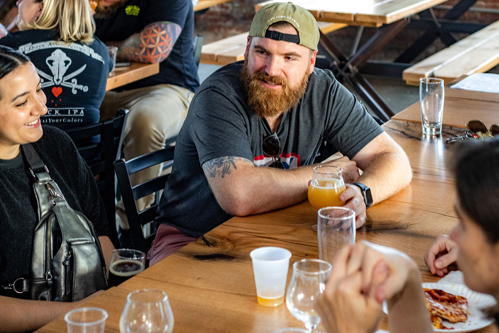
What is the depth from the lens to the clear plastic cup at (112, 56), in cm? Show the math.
Opposite edges: (109, 46), (114, 70)
Physical size across the view ≈ 14.4 cm
Size in pixels = sqrt((114 - 109)^2 + (70 - 46)^2) = 25 px
Focal length ≈ 550 px
Depth = focal length * physical size / size in pixels = 550 * 14.4 / 25 = 316.8 cm
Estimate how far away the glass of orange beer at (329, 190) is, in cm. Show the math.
Opposite edges: (318, 165), (318, 209)
Physical size across the view ≈ 12.5 cm
Size in pixels = 209 - 165 = 44 px
Depth = focal length * physical size / size in pixels = 550 * 12.5 / 44 = 156.2 cm
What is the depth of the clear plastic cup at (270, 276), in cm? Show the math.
Opposite edges: (270, 246), (270, 306)
Physical size across the view ≈ 12.4 cm
Size in pixels = 306 - 246 = 60 px
Depth = focal length * physical size / size in pixels = 550 * 12.4 / 60 = 113.7 cm
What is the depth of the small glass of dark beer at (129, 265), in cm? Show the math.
Opposite edges: (115, 249), (115, 286)
Physical size across the view ≈ 9.9 cm
Size in pixels = 286 - 249 = 37 px
Depth = focal length * physical size / size in pixels = 550 * 9.9 / 37 = 147.2 cm
